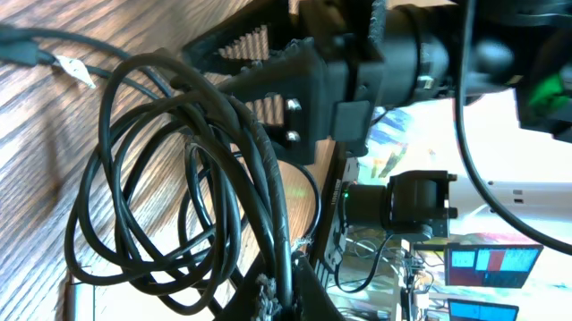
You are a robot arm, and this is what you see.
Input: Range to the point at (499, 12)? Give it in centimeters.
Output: Approximately 14 centimeters
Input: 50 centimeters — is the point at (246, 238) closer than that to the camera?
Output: Yes
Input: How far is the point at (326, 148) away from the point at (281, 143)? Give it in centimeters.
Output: Approximately 29 centimeters
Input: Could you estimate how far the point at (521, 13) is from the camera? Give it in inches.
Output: Approximately 6 inches
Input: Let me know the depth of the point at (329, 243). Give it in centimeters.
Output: Approximately 38 centimeters
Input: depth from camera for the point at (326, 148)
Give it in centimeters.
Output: Approximately 44 centimeters
